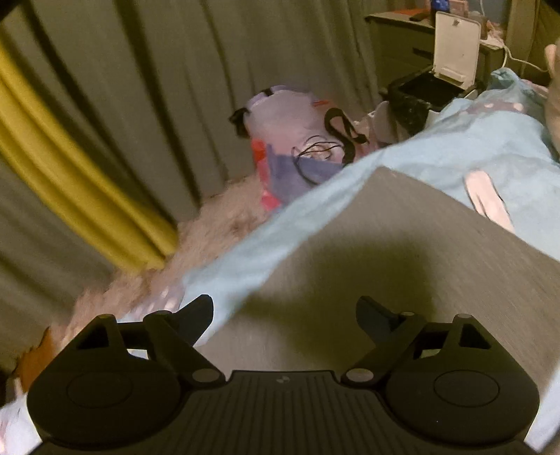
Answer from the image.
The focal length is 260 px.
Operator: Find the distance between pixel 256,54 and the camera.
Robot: 68.5 cm
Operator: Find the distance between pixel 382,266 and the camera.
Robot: 19.9 cm
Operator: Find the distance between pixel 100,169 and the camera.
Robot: 62.7 cm
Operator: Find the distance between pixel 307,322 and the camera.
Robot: 19.1 cm
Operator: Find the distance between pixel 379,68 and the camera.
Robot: 86.4 cm
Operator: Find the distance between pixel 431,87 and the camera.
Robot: 58.3 cm
